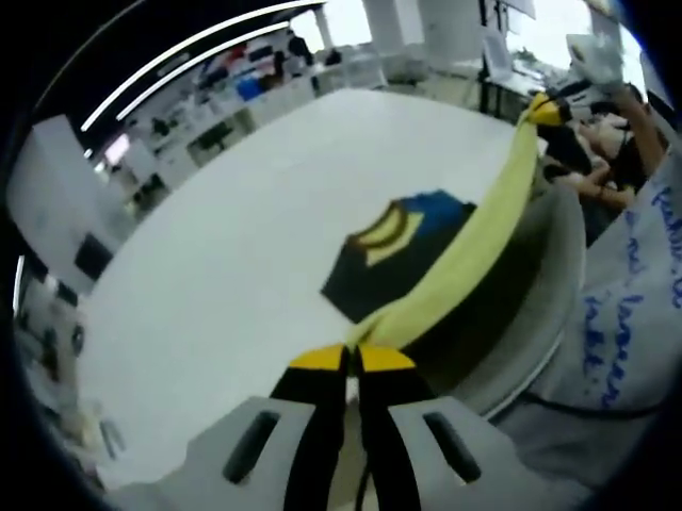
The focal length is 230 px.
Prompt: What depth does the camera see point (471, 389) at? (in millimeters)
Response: 237 mm

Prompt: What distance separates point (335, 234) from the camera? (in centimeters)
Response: 45.2 cm

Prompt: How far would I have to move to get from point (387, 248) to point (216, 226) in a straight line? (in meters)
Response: 0.486 m

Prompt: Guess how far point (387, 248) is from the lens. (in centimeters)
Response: 40.2 cm

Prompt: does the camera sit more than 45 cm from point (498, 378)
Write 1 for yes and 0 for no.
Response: 0

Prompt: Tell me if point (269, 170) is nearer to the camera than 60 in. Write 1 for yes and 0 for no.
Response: 1

